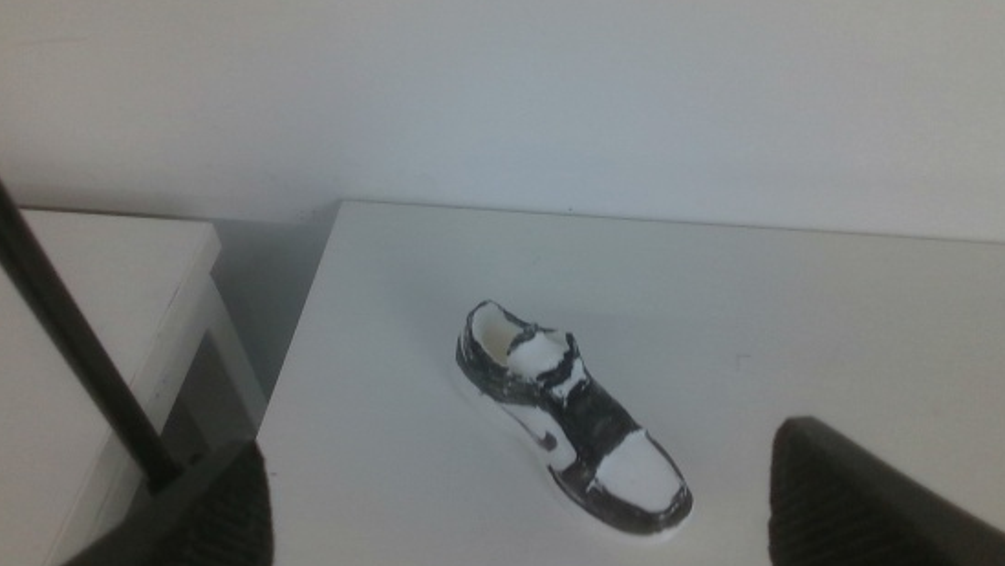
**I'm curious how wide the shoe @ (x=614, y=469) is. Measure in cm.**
I'd estimate 4.6 centimetres.

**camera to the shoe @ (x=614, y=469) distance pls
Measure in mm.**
I'd say 435 millimetres.

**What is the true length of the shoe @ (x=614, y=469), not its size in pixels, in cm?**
I'd guess 16.2 centimetres.

